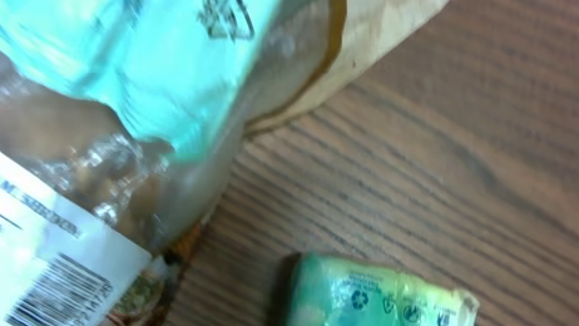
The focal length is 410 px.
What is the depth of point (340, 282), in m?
0.115
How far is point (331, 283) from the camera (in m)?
0.115
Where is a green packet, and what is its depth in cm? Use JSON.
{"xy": [364, 306], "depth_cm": 11.3}
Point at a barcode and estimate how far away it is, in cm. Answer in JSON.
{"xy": [53, 312], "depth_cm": 9.7}
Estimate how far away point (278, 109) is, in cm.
12.3
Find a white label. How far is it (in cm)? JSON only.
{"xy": [8, 248], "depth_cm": 9.1}
